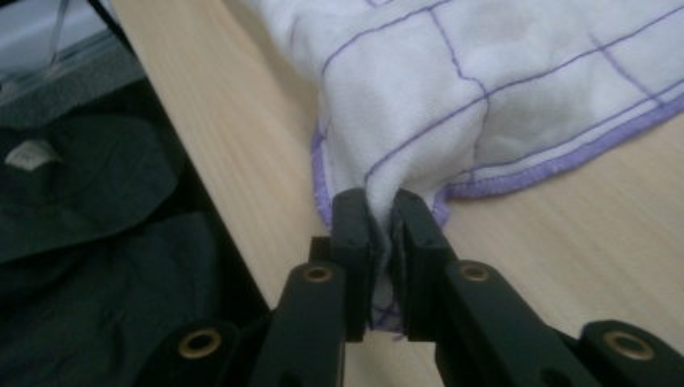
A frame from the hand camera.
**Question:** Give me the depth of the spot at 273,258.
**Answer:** 0.139m

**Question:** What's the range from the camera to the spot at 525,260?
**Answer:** 0.130m

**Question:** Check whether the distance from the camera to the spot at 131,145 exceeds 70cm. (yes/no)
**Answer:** No

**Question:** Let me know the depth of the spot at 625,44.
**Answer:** 0.161m

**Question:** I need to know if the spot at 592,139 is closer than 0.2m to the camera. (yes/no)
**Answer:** Yes

